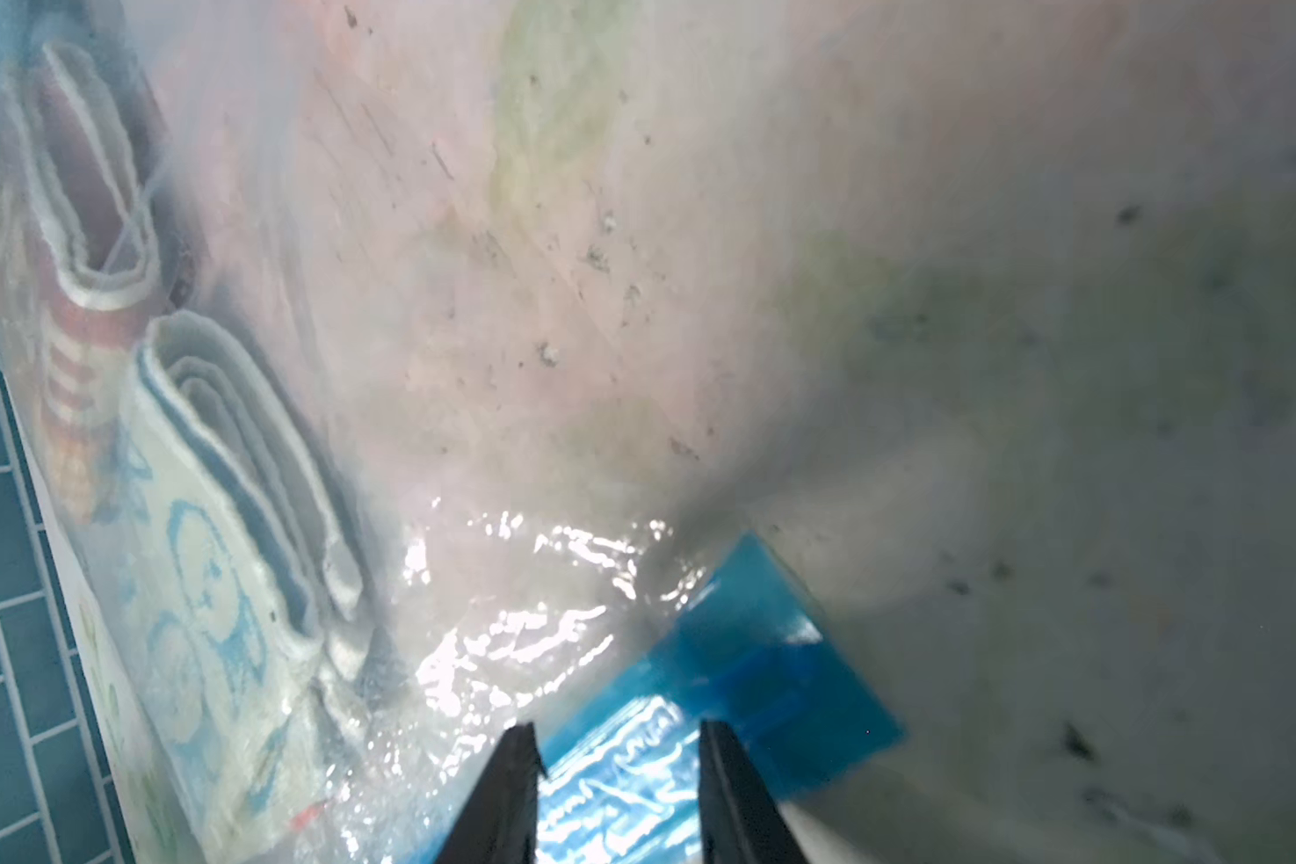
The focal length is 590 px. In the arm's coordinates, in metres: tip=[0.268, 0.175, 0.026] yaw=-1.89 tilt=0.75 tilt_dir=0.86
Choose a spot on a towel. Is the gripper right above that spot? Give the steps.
Towel: pixel (246, 608)
Spot straight below the gripper: (661, 700)
Gap right in the picture ~ -0.128 m
Gap up in the picture ~ -0.019 m, ignoring height (the point only appears above the landing spot because of the viewpoint)
Picture right, in the arm's axes = (cos(yaw), sin(yaw)) = (cos(-1.89), sin(-1.89)) = (-0.314, -0.949)
Picture up, in the arm's axes = (-sin(yaw), cos(yaw)) = (0.949, -0.314)
Move = gap right * picture right + gap up * picture up = -0.128 * (-0.314, -0.949) + (-0.019) * (0.949, -0.314) = (0.022, 0.127) m
New position = tip + move = (0.268, 0.175) + (0.022, 0.127) = (0.290, 0.302) m
Distance to move = sqrt(0.022**2 + 0.127**2) = 0.129 m
Lined up (within 0.02 m)? 0.129 >= 0.02, so no
